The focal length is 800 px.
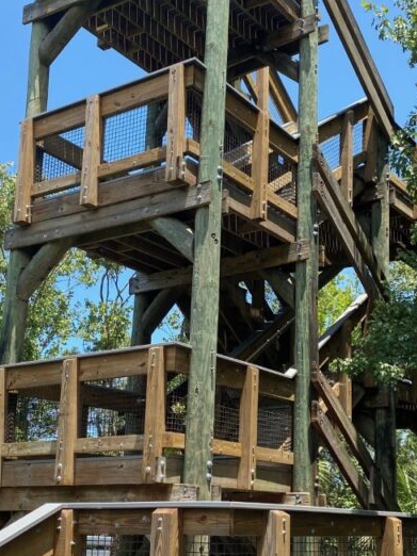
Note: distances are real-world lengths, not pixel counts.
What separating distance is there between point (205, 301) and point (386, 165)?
5.29 metres

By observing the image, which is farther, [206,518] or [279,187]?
[279,187]

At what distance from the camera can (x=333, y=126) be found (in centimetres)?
1104

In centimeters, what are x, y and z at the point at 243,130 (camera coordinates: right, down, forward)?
(42, -172, 946)

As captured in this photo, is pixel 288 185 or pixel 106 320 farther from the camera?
pixel 106 320

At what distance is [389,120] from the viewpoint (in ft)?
37.5

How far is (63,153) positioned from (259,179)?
7.14 ft

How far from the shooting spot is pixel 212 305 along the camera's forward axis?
7.33 m

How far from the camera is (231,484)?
24.0ft

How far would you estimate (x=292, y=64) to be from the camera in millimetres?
10073

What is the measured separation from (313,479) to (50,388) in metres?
2.93

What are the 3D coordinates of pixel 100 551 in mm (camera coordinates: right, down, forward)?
(-852, 2167, 6249)

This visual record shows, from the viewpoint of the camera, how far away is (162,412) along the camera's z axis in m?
6.66

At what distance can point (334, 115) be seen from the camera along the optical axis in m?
11.0

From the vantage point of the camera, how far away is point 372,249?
11.2 m

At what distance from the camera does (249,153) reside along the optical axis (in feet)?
29.1

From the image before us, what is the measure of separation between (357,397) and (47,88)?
5.69m

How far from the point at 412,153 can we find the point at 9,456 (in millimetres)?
5613

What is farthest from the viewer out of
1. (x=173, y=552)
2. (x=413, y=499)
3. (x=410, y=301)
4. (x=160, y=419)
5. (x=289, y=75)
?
(x=413, y=499)

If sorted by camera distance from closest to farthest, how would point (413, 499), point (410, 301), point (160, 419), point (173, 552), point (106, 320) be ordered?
point (173, 552), point (160, 419), point (410, 301), point (413, 499), point (106, 320)

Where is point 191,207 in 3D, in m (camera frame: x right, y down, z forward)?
(-0.16, -0.66, 7.53)

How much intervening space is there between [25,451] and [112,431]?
205 cm

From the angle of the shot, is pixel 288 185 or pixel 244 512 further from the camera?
pixel 288 185
